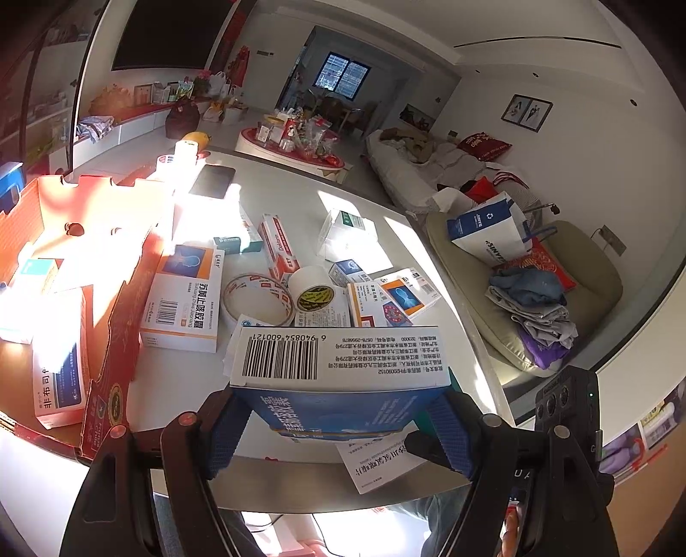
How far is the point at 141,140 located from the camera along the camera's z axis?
5.120ft

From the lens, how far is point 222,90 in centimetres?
259.9

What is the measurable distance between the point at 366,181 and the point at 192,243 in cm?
290.1

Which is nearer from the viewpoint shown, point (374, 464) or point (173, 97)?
point (374, 464)

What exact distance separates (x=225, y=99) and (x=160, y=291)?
3952mm

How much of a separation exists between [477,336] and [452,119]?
408.9cm

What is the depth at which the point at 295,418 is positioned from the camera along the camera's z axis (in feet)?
0.368

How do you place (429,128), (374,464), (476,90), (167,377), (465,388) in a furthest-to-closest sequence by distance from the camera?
(429,128) → (476,90) → (465,388) → (167,377) → (374,464)

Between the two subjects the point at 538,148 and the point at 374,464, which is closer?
the point at 374,464

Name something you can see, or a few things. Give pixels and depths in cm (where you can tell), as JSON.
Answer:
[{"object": "blue medicine box", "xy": [339, 399], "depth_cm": 9.1}, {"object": "white table", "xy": [386, 223], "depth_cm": 67.3}, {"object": "red cardboard tray", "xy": [112, 309], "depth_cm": 12.7}, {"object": "phone", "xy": [212, 182], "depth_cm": 44.4}, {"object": "clear tape ring", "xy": [257, 296]}, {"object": "cushioned chair", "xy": [600, 274]}]

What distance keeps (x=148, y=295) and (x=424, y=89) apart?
5.629 meters

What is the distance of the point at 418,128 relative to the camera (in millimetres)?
4321

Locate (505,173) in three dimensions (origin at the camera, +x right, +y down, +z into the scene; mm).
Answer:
(1452, -1072, 1785)

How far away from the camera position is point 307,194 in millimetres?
597

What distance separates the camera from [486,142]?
217.6cm

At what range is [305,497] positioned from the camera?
0.585ft

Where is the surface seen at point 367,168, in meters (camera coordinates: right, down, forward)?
(0.389, -1.784, 3.375)

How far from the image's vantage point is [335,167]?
1.598 meters
